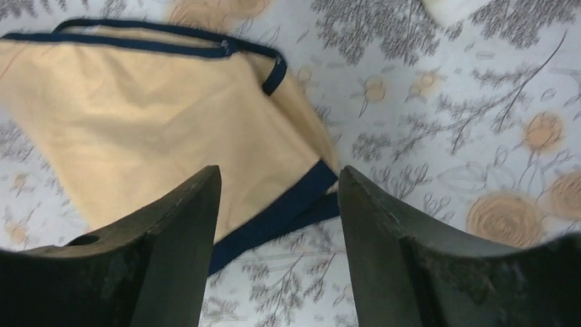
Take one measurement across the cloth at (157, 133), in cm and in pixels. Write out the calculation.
Actual size ≈ 16.4 cm
Edge pixels: (72, 200), (267, 47)
Size in the image = √((267 - 72)² + (200 - 47)²) = 248 px
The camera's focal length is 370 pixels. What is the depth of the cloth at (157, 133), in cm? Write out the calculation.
Distance from the camera = focal length × actual size / size in the image = 370 × 16.4 / 248 = 24.5 cm
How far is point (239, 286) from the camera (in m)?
0.24
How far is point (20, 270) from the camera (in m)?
0.04
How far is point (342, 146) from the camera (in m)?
0.22
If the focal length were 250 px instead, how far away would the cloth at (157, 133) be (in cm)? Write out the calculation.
Distance from the camera = focal length × actual size / size in the image = 250 × 16.4 / 248 = 16.5 cm
